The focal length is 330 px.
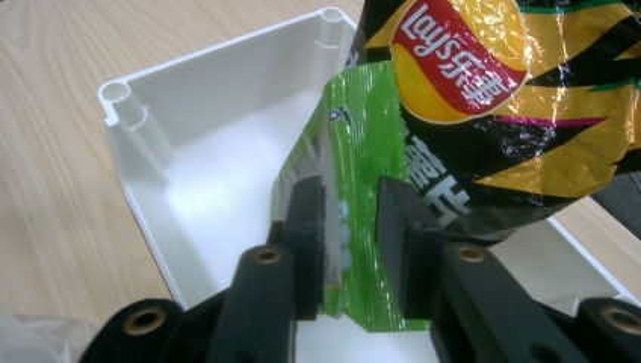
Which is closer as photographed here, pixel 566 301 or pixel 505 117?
pixel 505 117

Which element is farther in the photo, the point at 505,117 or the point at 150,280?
the point at 150,280

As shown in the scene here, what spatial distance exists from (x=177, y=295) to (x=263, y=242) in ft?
0.232

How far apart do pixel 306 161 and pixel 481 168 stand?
8.0cm

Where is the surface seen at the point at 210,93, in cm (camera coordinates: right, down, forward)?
(-8.6, -7.1, 26.0)

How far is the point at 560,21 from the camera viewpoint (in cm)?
11.5

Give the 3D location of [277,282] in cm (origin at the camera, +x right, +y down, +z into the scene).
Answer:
(-0.8, 1.9, 6.1)

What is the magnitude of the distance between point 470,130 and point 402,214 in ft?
0.239

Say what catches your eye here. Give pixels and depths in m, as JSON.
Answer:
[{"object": "black-and-yellow crisp bag", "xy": [501, 91], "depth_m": 0.125}]

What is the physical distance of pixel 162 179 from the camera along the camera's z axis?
26.1 cm

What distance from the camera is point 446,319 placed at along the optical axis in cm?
6.9

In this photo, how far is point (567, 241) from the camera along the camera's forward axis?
192 mm

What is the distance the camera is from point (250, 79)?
0.273m

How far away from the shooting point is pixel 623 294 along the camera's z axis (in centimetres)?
17.9

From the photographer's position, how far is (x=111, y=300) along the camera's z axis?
0.224m

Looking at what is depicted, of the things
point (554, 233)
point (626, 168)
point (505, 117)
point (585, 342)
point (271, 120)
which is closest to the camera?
point (585, 342)

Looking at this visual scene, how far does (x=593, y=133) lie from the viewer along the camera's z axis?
108 millimetres

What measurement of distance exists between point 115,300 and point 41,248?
0.070 meters
